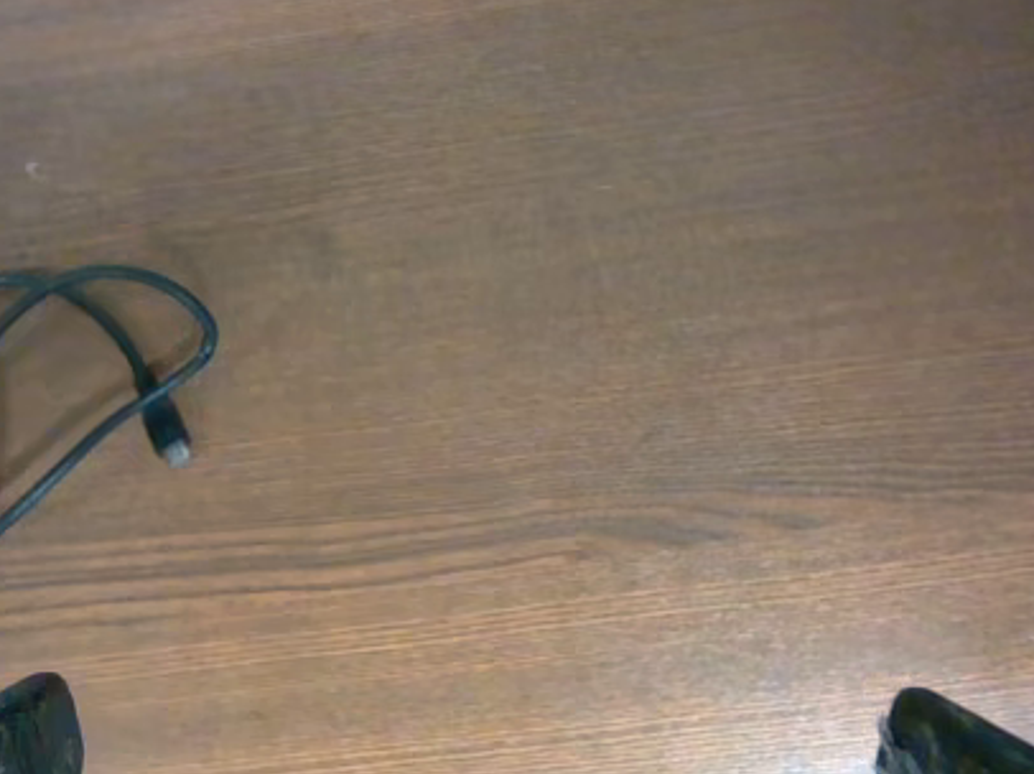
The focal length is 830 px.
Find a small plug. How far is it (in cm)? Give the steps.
Pixel: (164, 421)
Edge pixels: (155, 403), (181, 467)
Size in pixels = √((181 - 155)² + (467 - 403)²) = 69 px
Actual size ≈ 3.2 cm
Distance from the camera = focal length × actual size / size in pixels = 830 × 3.2 / 69 = 38.5 cm
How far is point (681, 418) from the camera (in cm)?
36.8
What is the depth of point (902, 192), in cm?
38.5
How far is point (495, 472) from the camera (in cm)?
36.7
